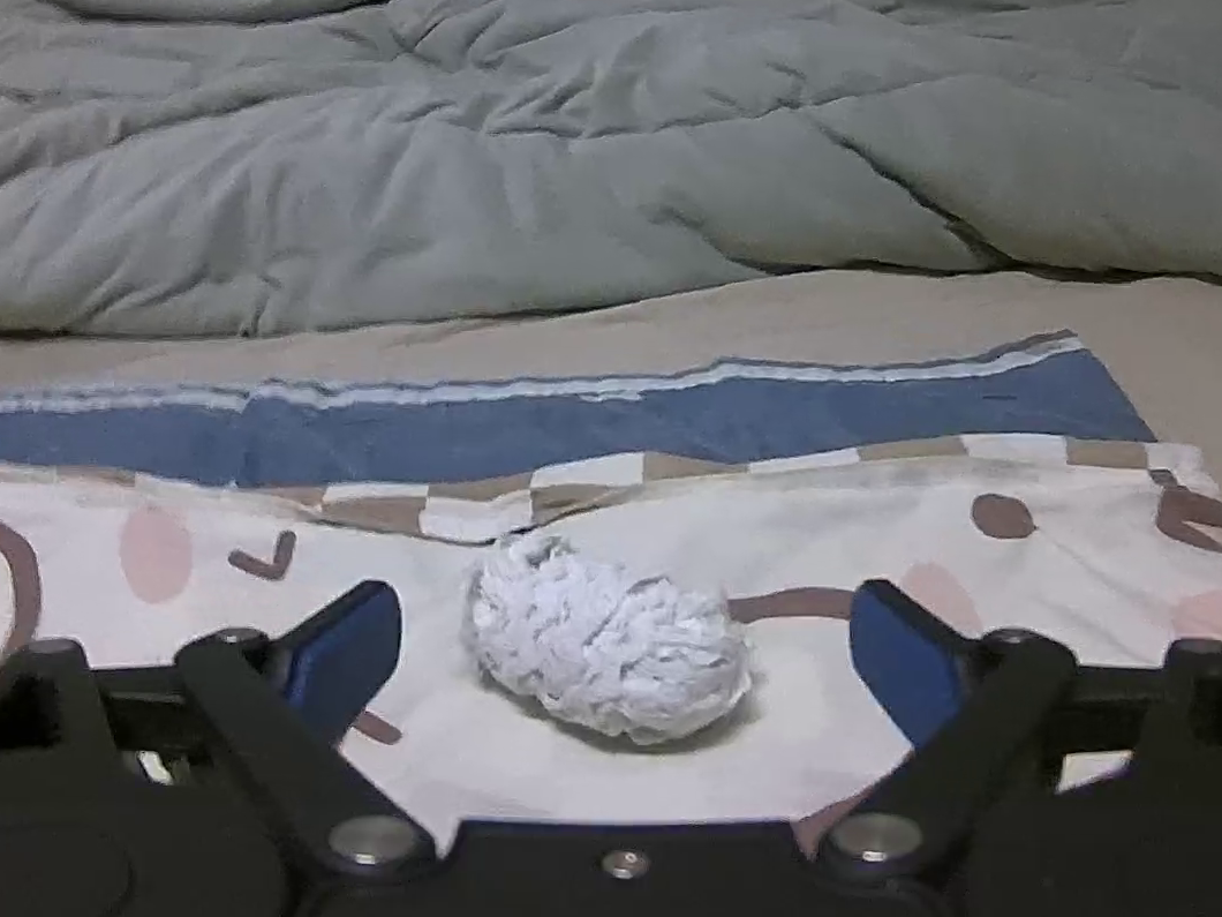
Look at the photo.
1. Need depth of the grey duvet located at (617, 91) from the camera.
Roughly 49.3 cm from the viewpoint.
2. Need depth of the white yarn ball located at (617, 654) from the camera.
Roughly 21.1 cm from the viewpoint.
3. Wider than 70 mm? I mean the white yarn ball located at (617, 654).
no
